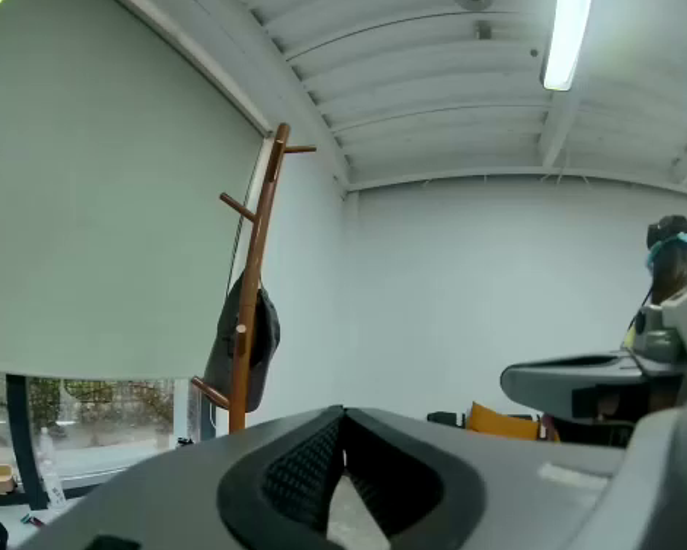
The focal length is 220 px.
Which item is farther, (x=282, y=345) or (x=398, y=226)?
(x=398, y=226)

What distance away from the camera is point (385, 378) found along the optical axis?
5.571ft

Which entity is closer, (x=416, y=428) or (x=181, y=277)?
(x=416, y=428)

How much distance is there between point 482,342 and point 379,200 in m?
1.627

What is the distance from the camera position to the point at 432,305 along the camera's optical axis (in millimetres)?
1764

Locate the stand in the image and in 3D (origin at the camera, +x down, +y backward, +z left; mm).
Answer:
[248, 279], at (7, -425, 192)

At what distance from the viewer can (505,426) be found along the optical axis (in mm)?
1174

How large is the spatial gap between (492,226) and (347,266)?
1.382 metres

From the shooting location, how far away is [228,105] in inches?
44.92

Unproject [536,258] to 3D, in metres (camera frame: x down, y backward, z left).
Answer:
(-0.178, -1.579, -1.666)

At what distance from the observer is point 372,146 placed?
6.314 feet

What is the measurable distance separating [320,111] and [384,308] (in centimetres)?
174.6

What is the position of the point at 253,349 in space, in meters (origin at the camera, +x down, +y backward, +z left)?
(0.158, -0.433, 0.195)

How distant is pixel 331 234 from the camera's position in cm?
196.9

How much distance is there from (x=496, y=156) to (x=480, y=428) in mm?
2311

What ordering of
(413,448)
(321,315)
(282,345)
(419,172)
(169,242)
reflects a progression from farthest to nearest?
1. (419,172)
2. (321,315)
3. (282,345)
4. (169,242)
5. (413,448)

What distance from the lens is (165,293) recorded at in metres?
0.806

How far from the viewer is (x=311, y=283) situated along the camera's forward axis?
1585 millimetres
